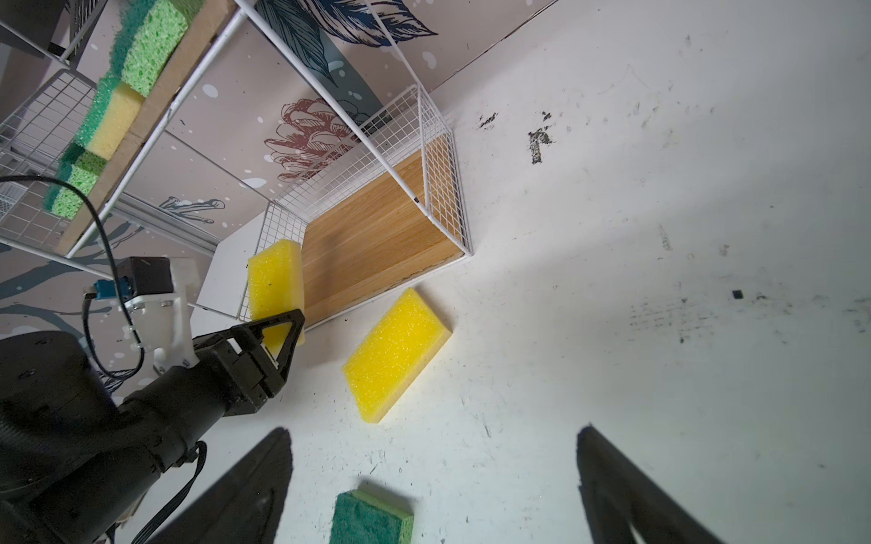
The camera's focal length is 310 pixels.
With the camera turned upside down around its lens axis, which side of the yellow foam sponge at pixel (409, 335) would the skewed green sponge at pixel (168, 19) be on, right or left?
Right
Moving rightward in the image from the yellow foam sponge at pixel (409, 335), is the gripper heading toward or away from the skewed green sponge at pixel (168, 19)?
Away from
